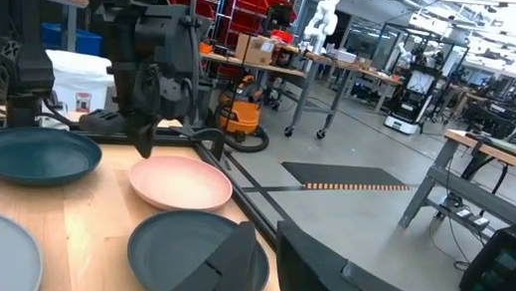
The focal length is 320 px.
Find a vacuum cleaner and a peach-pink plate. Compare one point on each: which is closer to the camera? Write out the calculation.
Vacuum cleaner: at (238, 111), depth ≈ 316.2 cm
Peach-pink plate: at (178, 182), depth ≈ 62.3 cm
Comparison: 62.3 < 316.2
Closer: peach-pink plate
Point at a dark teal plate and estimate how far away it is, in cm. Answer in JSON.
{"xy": [35, 156], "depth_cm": 56.0}
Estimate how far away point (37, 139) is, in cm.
59.4
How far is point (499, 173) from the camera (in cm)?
251.9
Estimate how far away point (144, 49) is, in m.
0.40
